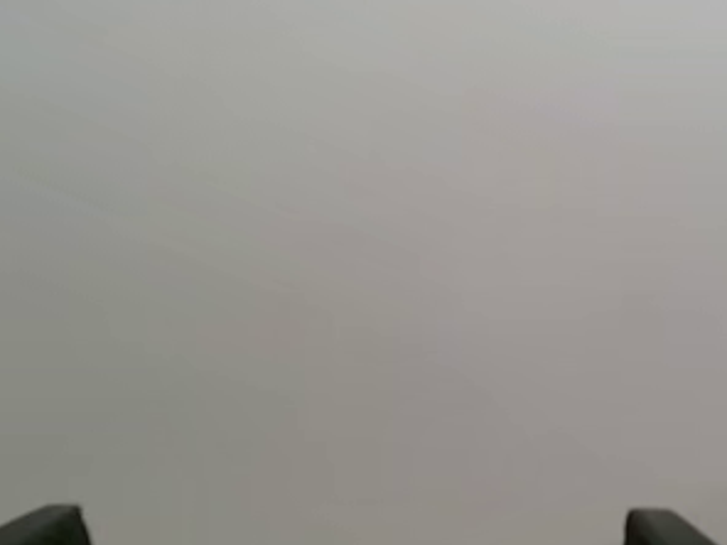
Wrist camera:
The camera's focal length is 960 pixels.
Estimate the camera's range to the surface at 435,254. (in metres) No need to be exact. About 0.32 m.
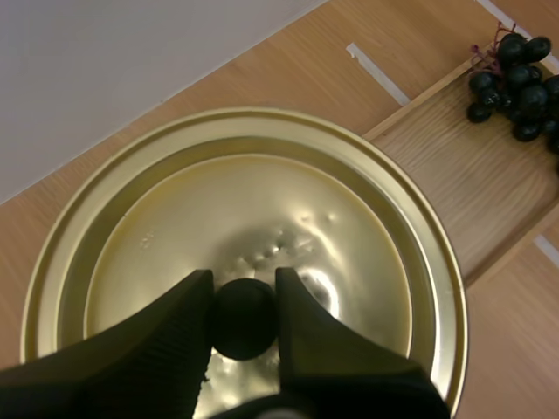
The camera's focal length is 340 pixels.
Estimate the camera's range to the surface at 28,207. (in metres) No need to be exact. About 0.29 m.
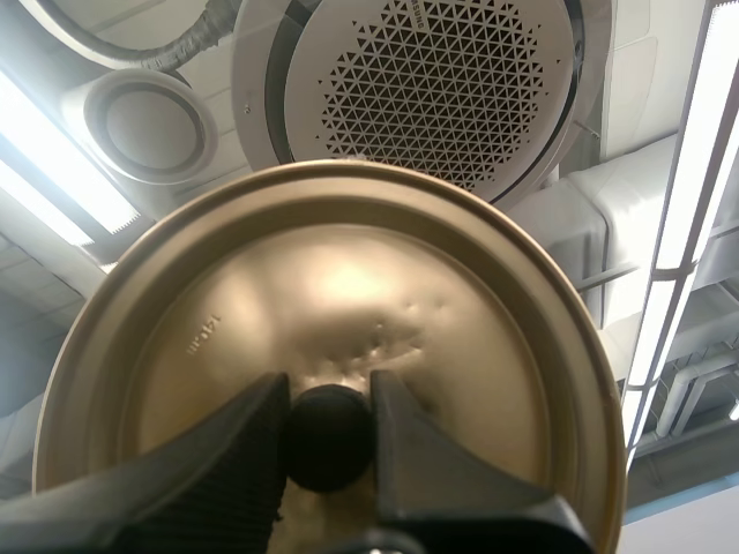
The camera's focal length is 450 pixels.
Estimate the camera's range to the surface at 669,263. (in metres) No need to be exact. About 1.68 m.
